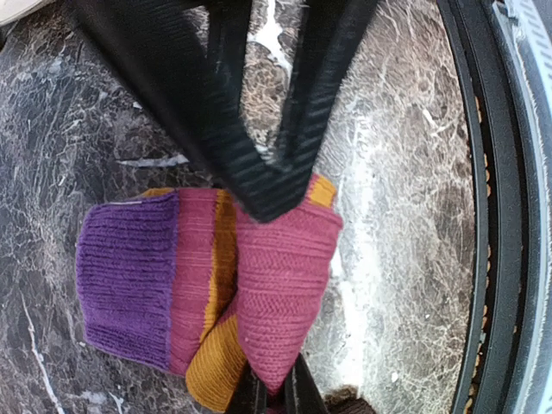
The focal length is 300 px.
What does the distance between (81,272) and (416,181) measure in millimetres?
156

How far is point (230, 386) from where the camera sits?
9.4cm

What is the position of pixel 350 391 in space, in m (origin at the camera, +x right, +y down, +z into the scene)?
(0.039, 0.087, 0.119)

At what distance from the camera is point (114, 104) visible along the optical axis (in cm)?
13.3

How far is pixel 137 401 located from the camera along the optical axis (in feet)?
0.382

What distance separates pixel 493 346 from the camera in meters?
0.121

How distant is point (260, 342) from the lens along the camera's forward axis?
0.075m

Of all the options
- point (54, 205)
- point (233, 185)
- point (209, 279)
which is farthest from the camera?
point (54, 205)

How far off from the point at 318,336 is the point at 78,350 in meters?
0.121

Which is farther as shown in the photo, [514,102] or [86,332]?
[514,102]

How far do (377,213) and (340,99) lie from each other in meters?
0.057

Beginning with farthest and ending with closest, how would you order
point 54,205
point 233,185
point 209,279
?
1. point 54,205
2. point 209,279
3. point 233,185

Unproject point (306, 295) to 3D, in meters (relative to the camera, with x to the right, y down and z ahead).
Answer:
(0.010, 0.024, 0.080)

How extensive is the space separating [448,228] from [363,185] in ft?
0.167

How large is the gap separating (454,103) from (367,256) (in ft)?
0.330

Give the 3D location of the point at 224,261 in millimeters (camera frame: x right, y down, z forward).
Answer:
(-16, 19, 106)

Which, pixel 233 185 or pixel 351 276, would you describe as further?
pixel 351 276

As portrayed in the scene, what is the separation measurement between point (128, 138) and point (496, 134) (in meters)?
0.203

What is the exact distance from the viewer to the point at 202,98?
0.164 ft

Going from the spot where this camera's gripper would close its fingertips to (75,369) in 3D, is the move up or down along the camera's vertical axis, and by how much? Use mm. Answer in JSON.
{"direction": "down", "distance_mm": 33}

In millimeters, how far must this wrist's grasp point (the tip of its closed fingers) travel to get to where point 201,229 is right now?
54

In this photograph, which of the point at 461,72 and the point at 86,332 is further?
the point at 461,72

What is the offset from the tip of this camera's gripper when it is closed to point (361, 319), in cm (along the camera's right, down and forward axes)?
(4.0, -0.2, 3.3)

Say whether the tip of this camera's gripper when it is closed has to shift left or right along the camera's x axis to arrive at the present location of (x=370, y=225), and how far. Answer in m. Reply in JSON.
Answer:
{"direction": "right", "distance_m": 0.044}

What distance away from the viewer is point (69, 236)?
0.125 metres

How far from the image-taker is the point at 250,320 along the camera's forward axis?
0.077 metres

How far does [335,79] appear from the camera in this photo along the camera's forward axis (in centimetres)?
6.3
